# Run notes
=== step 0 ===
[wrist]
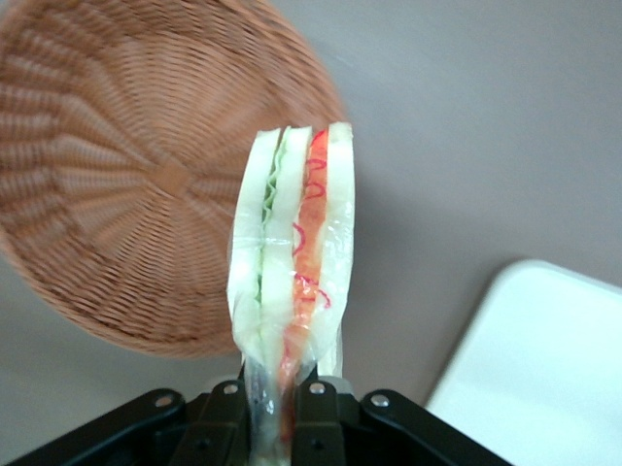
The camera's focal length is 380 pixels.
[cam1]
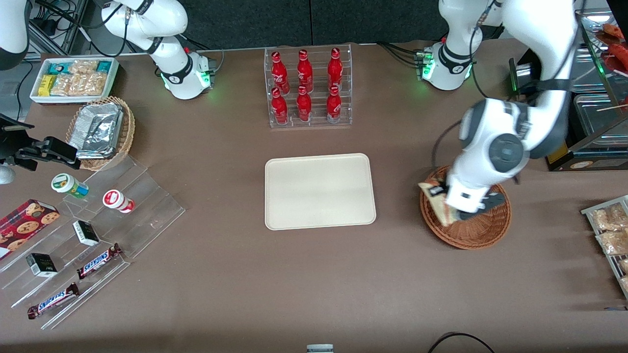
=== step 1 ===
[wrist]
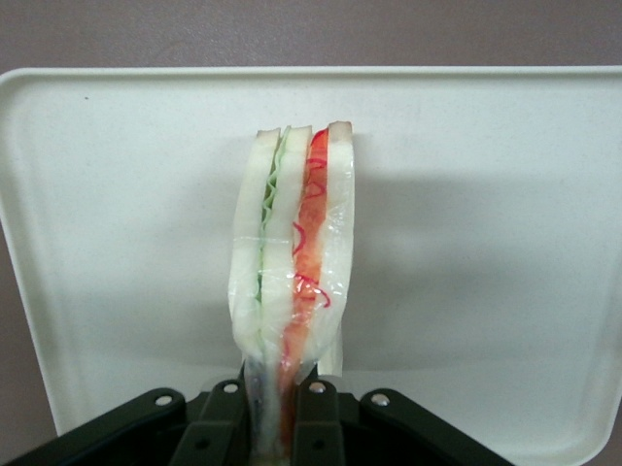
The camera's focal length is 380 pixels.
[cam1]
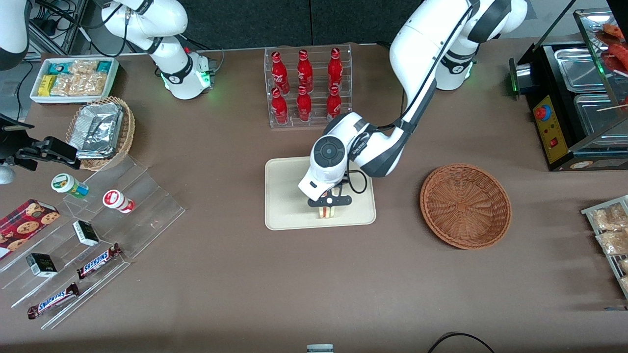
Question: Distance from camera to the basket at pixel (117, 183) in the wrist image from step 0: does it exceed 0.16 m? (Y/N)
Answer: Y.

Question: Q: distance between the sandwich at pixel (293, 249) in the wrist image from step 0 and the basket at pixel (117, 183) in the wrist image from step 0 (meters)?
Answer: Looks like 0.253 m.

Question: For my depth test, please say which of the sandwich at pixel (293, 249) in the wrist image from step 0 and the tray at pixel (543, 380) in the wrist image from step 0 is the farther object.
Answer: The tray, I'd say.

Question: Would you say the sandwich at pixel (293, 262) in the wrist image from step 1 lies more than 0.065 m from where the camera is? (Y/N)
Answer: Y.

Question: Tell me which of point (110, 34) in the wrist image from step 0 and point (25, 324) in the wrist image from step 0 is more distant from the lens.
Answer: Farther: point (25, 324) in the wrist image from step 0

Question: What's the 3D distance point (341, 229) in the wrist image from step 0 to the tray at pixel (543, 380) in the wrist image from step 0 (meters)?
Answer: approx 0.327 m

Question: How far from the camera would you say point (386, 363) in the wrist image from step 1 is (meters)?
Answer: Roughly 0.251 m from the viewpoint.

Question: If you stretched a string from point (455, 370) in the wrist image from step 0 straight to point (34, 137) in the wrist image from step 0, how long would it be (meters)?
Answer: Roughly 0.426 m.

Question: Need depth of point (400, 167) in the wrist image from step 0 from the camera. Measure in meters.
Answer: 0.313 m.

